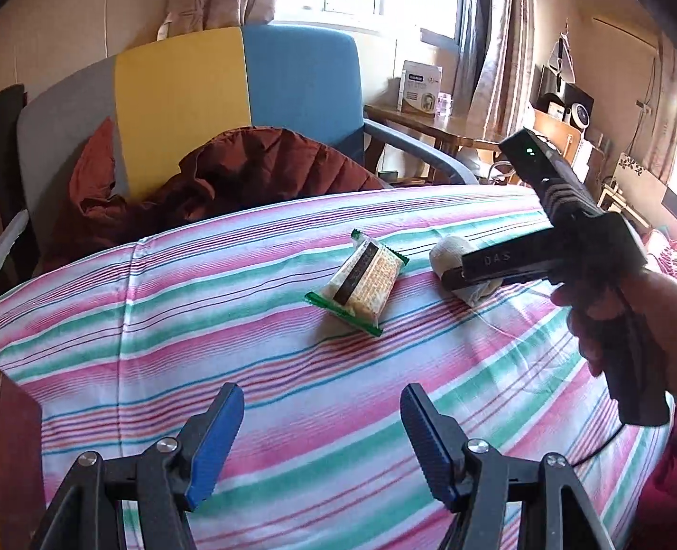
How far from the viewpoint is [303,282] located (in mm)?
258

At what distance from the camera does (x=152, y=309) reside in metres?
0.22

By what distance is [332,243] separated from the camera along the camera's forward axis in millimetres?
310

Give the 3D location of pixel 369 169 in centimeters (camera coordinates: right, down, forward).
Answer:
(15.2, -50.5, 132.8)

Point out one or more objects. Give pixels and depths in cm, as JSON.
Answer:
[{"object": "wooden desk", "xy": [428, 124], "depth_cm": 90.4}, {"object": "packet", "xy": [358, 284], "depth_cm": 22.5}, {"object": "sock", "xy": [446, 257], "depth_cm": 26.3}, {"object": "striped cloth", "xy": [280, 404], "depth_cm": 16.7}, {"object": "dark red jacket", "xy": [233, 176], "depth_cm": 47.6}]

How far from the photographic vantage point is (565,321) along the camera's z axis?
0.841ft

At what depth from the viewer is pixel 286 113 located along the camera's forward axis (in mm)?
767

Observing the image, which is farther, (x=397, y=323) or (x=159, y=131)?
(x=159, y=131)

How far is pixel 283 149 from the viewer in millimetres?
483

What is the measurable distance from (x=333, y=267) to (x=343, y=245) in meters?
0.04

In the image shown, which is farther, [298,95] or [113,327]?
[298,95]

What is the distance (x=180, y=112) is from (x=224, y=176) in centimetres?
39.1

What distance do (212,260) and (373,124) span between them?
83.6cm

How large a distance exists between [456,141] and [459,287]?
0.78m

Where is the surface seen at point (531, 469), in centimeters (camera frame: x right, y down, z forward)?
(6.1, 5.6, 5.9)

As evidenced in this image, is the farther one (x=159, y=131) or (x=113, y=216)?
(x=159, y=131)

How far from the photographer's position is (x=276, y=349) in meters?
0.20

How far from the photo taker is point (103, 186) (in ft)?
1.67
